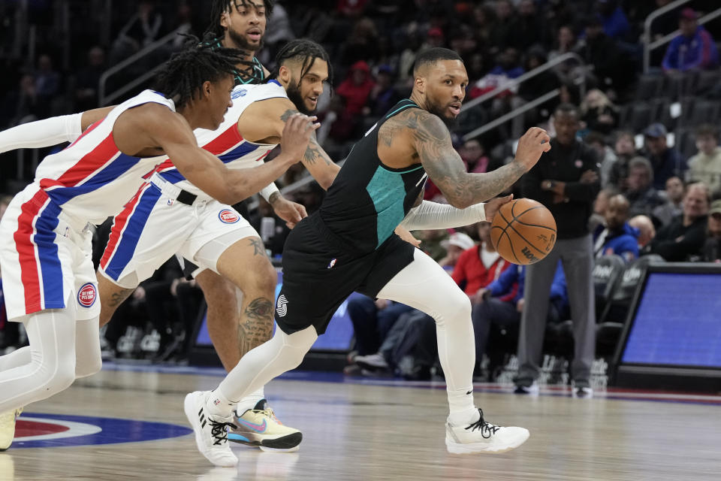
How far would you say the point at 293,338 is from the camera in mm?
8449

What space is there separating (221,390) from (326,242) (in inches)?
31.2

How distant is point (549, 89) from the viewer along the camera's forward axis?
2582 centimetres

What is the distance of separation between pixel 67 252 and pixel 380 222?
137 centimetres

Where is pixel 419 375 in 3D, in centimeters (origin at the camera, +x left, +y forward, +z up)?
(-57, 1913, -131)

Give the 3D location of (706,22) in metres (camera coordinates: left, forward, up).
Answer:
(-4.60, 26.15, 2.89)

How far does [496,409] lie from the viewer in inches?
528

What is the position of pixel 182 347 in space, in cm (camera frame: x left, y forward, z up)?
(203, 2251, -122)

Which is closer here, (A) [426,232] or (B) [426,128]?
(B) [426,128]

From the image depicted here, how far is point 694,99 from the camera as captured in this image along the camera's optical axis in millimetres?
23611

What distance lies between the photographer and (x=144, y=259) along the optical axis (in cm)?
995

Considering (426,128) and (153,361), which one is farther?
(153,361)

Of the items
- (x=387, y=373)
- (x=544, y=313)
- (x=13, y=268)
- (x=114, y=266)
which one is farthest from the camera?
(x=387, y=373)

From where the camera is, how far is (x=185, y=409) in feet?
29.1

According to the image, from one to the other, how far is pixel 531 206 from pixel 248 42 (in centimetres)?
238

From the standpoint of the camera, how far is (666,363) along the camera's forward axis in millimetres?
16995

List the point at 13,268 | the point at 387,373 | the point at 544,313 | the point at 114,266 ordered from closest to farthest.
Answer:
the point at 13,268 < the point at 114,266 < the point at 544,313 < the point at 387,373

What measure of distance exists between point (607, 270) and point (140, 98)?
36.3ft

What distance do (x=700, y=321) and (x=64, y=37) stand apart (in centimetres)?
2160

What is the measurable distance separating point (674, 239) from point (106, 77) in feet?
54.8

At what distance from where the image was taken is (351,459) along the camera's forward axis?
8.68 metres

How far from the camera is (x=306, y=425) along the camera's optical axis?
37.2 ft

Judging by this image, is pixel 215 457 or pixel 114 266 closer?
pixel 215 457
